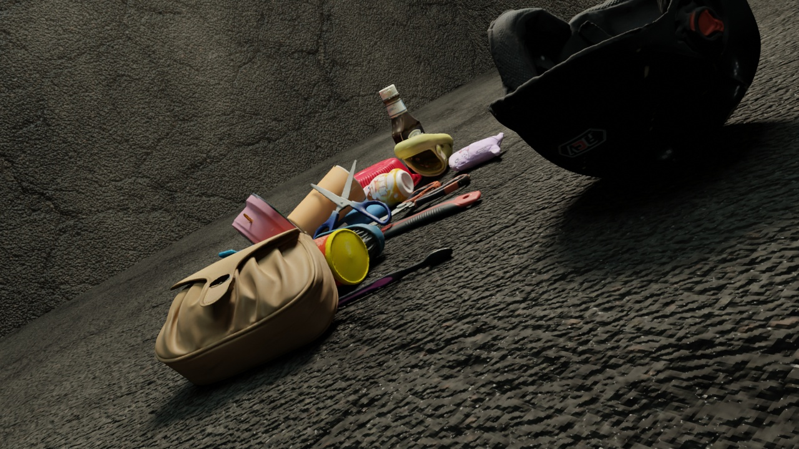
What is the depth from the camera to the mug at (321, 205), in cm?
95.9
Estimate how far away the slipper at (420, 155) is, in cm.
113.0
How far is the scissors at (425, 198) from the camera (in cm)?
94.1
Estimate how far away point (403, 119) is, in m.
1.21
